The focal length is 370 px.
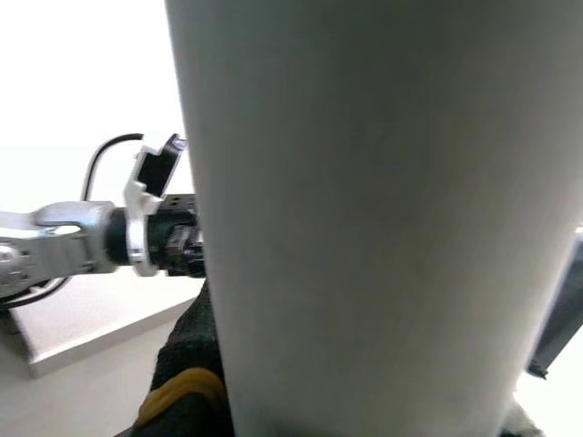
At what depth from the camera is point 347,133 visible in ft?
0.135

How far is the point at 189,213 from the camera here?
0.280 metres

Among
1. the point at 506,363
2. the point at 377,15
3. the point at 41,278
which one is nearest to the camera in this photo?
the point at 377,15

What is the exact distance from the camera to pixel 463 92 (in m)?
0.039

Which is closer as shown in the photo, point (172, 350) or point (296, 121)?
point (296, 121)

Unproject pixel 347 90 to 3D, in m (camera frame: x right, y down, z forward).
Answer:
(0.006, -0.013, 0.039)

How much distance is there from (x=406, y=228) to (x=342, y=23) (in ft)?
0.079

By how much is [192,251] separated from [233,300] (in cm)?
22.7

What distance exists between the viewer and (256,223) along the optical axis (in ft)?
0.162

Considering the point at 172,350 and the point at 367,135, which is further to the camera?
the point at 172,350

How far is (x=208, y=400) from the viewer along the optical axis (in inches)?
2.51

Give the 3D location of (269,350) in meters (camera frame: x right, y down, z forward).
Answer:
(-0.004, 0.022, 0.058)

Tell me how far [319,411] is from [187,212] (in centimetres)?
23.8

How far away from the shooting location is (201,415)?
62 mm

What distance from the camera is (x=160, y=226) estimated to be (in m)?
0.280

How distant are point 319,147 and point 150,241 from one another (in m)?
0.265

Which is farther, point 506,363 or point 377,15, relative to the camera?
point 506,363

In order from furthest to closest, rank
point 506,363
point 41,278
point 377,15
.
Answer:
1. point 41,278
2. point 506,363
3. point 377,15

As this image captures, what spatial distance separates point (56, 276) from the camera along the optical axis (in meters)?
0.283

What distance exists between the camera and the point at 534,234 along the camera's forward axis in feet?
0.156

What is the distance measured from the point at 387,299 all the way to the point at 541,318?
0.031m

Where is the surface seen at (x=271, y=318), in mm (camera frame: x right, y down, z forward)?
(-3, 16, 55)

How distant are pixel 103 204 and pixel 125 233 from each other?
33 mm
